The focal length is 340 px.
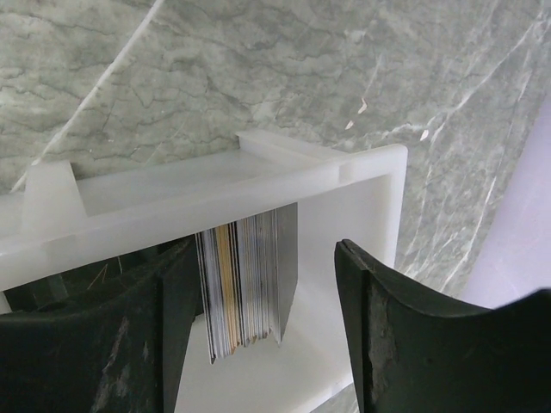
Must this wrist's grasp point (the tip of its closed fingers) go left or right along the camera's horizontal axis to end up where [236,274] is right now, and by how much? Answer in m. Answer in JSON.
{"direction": "left", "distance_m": 0.020}

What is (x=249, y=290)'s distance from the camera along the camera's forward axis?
0.582 ft

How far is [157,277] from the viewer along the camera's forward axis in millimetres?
98

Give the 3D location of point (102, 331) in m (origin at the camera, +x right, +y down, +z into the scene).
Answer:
(-0.032, 0.023, 0.060)

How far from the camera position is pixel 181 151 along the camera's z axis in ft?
0.544

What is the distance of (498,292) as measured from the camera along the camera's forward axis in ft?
1.436

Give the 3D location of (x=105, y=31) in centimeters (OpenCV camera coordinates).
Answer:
(-7.0, -6.9, 13.3)

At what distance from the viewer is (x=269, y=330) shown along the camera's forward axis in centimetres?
19.3

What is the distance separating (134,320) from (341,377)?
0.132 m

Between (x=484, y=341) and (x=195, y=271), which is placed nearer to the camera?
(x=484, y=341)

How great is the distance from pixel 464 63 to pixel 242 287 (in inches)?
9.87

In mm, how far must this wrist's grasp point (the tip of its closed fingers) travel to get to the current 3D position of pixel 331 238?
45

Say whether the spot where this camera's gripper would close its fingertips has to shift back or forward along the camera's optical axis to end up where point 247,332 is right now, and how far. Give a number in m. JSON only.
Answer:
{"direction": "forward", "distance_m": 0.036}

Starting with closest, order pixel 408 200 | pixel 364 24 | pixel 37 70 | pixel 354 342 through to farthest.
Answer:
pixel 354 342 → pixel 37 70 → pixel 364 24 → pixel 408 200

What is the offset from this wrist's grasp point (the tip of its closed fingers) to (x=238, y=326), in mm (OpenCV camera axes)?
(-20, 49, 32)

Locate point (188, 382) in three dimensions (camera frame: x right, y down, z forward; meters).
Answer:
(-0.046, 0.088, 0.166)

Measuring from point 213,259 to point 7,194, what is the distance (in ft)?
0.284

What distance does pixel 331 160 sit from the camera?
0.121 meters

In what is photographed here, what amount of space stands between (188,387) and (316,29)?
0.198m

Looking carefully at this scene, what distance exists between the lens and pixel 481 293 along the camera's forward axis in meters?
0.451

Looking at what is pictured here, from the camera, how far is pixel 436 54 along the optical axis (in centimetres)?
24.9

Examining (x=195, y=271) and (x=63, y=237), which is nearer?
(x=63, y=237)

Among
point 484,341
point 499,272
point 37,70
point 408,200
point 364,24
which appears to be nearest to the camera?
point 484,341

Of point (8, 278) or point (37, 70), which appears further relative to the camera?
point (37, 70)

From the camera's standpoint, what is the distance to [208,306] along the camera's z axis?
16.9cm

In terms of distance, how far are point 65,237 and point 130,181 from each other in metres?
0.065

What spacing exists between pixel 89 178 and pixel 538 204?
480mm
